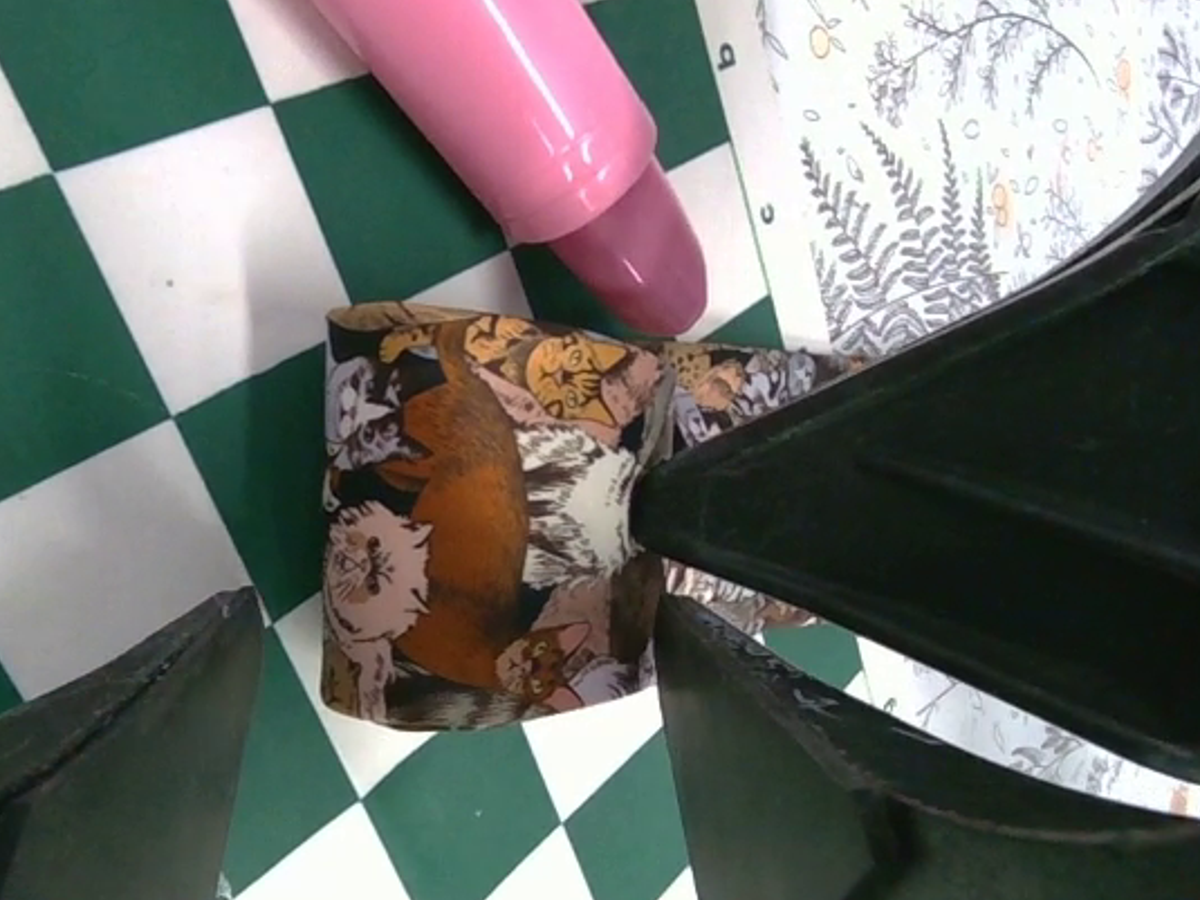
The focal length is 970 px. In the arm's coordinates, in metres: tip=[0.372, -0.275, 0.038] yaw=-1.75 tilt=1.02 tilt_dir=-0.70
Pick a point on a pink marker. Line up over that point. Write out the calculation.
Pink marker: at (458, 19)
Spot straight below the gripper: (452, 616)
Gap right in the image: about -0.004 m
Gap up in the image: about 0.088 m
Image right, in the arm's axes = (cos(yaw), sin(yaw)) = (cos(-1.75), sin(-1.75)) = (-0.178, -0.984)
Image up, in the arm's axes = (-sin(yaw), cos(yaw)) = (0.984, -0.178)
Move = gap right * image right + gap up * image up = -0.004 * (-0.178, -0.984) + 0.088 * (0.984, -0.178) = (0.087, -0.012) m
Target = tip + move = (0.372, -0.275) + (0.087, -0.012) = (0.459, -0.287) m
Distance to move = sqrt(0.087^2 + (-0.012)^2) = 0.088 m
Lined up already (within 0.02 m)? 0.088 >= 0.02, so no
